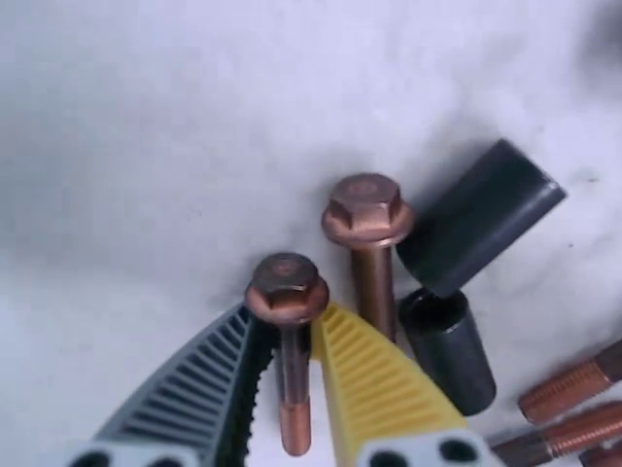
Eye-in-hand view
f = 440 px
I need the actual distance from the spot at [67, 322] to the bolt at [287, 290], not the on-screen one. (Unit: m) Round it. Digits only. 0.08
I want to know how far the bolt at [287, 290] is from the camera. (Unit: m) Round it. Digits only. 0.10
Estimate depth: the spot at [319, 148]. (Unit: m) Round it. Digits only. 0.10
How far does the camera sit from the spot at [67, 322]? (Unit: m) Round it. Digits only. 0.13
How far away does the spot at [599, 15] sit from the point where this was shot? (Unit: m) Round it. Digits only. 0.09
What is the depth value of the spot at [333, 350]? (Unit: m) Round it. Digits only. 0.10
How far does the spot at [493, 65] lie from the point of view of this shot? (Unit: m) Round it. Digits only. 0.09
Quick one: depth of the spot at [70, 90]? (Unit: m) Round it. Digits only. 0.10
